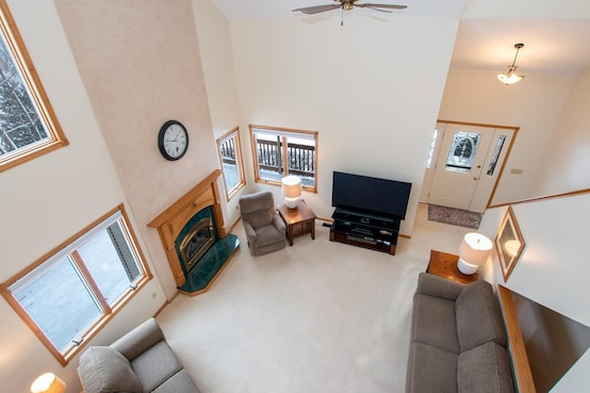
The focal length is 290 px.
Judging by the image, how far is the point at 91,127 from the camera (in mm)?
2992

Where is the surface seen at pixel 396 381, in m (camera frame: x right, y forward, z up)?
(1.25, 3.56, -2.28)

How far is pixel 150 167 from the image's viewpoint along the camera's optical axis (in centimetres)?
378

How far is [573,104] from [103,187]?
22.9 ft

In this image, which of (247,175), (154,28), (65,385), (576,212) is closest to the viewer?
(576,212)

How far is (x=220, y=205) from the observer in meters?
5.57

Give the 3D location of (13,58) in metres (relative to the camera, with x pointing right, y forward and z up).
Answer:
(-2.37, 2.38, 1.17)

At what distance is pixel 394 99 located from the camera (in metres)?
4.68

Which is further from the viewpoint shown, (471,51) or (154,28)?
(471,51)

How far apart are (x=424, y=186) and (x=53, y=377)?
697cm

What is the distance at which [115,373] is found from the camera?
2.86 meters

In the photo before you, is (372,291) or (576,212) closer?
(576,212)

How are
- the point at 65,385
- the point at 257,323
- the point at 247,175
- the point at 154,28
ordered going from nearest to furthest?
the point at 65,385 < the point at 154,28 < the point at 257,323 < the point at 247,175

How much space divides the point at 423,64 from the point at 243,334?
4.76 metres

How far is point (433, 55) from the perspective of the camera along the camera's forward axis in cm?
416

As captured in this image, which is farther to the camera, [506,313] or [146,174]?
[146,174]

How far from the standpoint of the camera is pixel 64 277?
3245 millimetres

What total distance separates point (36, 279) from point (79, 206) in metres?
0.81

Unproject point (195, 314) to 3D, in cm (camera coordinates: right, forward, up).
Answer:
(-153, 440, -181)

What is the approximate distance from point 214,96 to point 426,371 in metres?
4.96

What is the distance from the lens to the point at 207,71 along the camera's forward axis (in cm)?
464

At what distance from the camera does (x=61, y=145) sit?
274cm

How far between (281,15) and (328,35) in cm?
81
